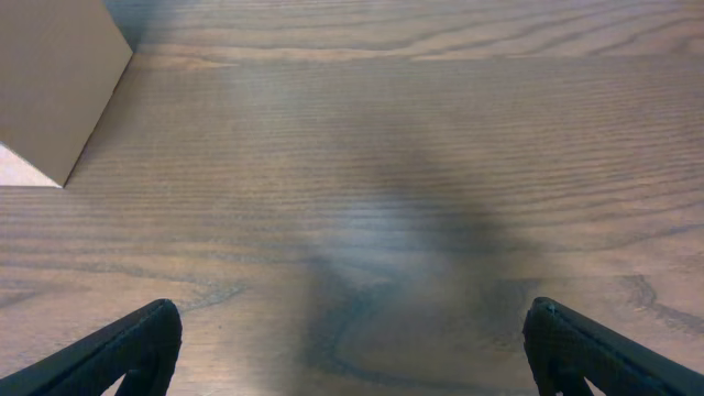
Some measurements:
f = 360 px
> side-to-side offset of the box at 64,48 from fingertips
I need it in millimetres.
Should be 178 millimetres to the left.
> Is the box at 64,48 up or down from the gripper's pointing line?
Move up.
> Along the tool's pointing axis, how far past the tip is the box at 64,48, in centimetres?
Something like 16.4 centimetres.
